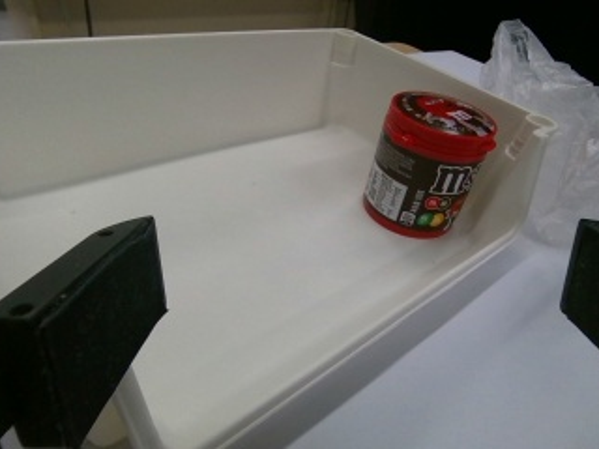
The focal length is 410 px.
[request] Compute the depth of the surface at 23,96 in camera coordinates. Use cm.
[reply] 22.2
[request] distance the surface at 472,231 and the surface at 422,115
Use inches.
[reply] 3.5
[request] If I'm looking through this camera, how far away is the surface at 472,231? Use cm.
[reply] 26.4
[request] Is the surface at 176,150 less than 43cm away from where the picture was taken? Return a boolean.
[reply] True
